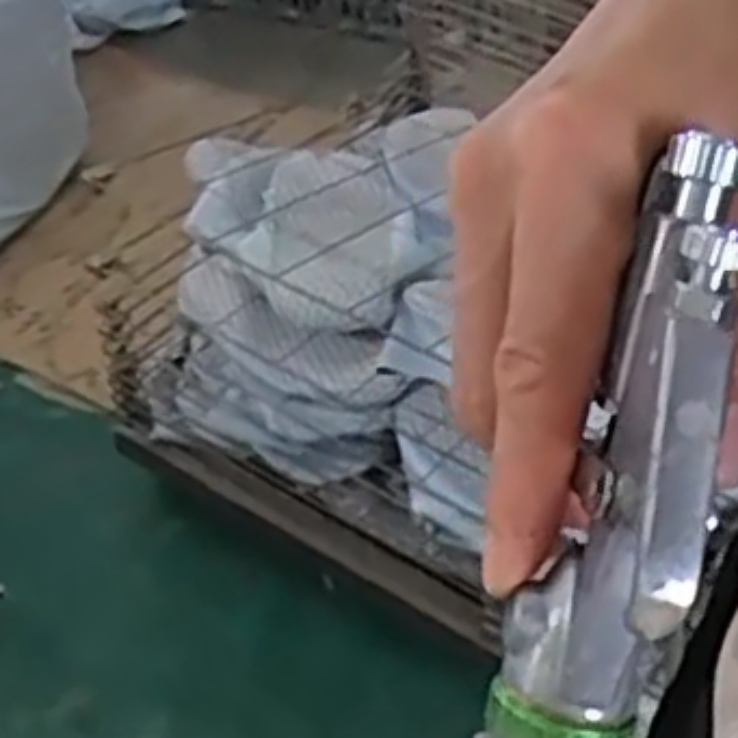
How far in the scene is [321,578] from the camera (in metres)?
1.62

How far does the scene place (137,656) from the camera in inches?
63.90

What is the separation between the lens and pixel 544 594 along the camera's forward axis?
0.27m

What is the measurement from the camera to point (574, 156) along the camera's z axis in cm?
25.8

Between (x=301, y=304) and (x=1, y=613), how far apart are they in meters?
0.60

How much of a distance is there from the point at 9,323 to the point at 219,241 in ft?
2.26

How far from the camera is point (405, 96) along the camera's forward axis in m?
1.99

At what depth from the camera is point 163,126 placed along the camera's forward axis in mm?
2561

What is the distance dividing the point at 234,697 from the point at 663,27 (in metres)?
1.38

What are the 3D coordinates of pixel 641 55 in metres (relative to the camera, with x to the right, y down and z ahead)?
(0.057, -0.065, 0.270)

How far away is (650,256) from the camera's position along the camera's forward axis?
0.833 feet

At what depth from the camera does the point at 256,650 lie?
5.186 feet

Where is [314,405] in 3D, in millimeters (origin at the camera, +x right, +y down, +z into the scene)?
(-61, 41, 1515)

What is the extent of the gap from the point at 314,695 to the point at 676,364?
1.38m

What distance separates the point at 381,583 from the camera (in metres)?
1.59

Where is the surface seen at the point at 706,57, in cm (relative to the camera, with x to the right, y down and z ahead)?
(7.0, -6.5, 27.0)
